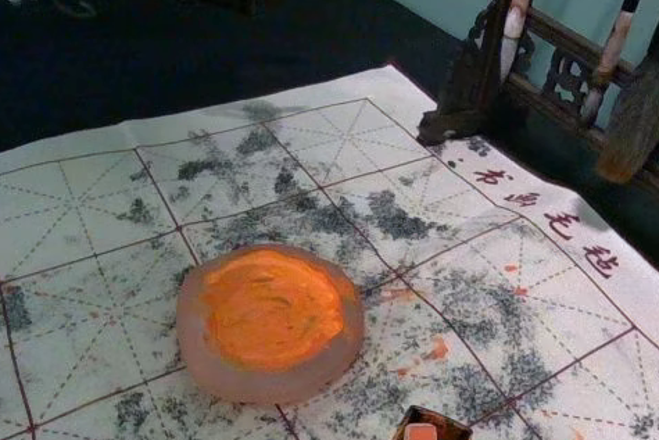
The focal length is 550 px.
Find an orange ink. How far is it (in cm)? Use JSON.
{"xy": [274, 303], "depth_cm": 28.7}
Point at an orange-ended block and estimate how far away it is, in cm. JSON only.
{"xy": [421, 436], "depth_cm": 15.8}
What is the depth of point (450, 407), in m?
0.261
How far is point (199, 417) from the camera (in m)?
0.251
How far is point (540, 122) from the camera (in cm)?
46.5
